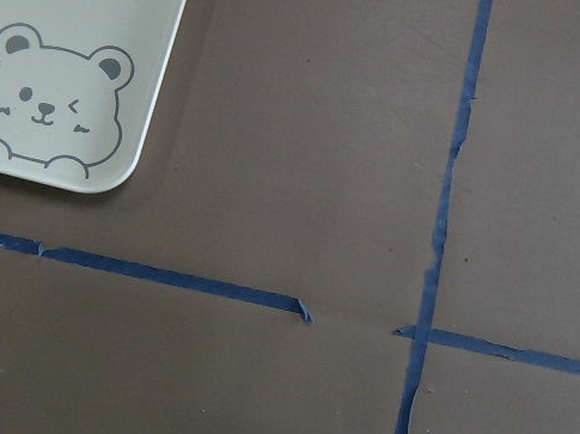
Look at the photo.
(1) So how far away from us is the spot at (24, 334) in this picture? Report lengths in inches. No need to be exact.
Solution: 15 inches
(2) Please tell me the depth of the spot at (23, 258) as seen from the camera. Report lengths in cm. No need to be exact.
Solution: 38 centimeters
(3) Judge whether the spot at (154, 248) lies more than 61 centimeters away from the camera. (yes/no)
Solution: no
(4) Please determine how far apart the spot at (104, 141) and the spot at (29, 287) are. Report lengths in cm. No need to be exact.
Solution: 11 centimeters
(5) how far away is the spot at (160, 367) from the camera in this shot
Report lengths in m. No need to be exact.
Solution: 0.37 meters
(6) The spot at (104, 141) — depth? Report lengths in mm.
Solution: 394 millimeters
